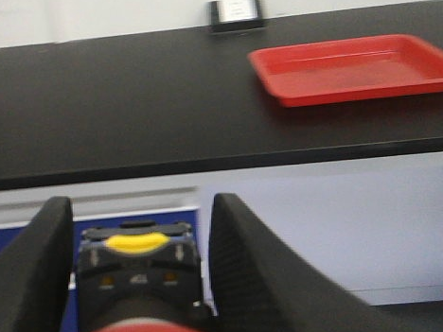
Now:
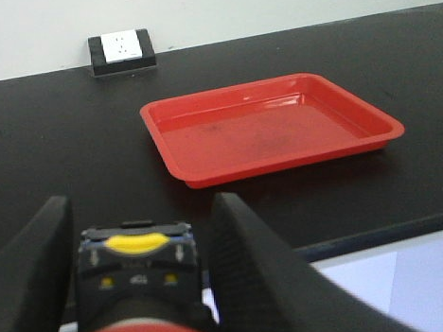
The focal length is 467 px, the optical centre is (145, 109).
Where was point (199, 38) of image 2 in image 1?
[305, 7]
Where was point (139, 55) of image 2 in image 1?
[253, 17]
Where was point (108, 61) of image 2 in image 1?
[225, 20]
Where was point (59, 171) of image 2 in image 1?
[183, 92]
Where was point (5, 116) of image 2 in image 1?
[139, 57]
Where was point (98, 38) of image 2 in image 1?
[219, 1]
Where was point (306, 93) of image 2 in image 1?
[397, 50]
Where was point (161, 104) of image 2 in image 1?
[267, 51]
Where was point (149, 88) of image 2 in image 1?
[256, 43]
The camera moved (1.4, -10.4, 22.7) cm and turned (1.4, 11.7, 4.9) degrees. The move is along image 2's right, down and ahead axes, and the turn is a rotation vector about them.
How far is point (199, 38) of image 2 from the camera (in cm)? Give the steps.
In image 1: (305, 7)
Lens distortion: small
With the camera's turn undone = (305, 7) rotated by (-1.4, -11.7, -4.9) degrees = (195, 15)
Disparity in y = 15 - 38 = -23 px
Pixels from centre = 15 - 109 = -94 px
Depth = (focal length * move down - pixels from centre * move ahead) / disparity = (467 * (-10.4) - (-94) * 22.7) / (-23) = (-4856.8 - (-2133.8)) / (-23) = -2723 / (-23) = 118.4 cm
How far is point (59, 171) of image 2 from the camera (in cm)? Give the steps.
In image 1: (183, 92)
Lens distortion: small
With the camera's turn undone = (183, 92) rotated by (-1.4, -11.7, -4.9) degrees = (86, 104)
Disparity in y = 104 - 171 = -67 px
Pixels from centre = 104 - 109 = -5 px
Depth = (focal length * move down - pixels from centre * move ahead) / disparity = (467 * (-10.4) - (-5) * 22.7) / (-67) = (-4856.8 - (-113.5)) / (-67) = -4743.3 / (-67) = 70.8 cm
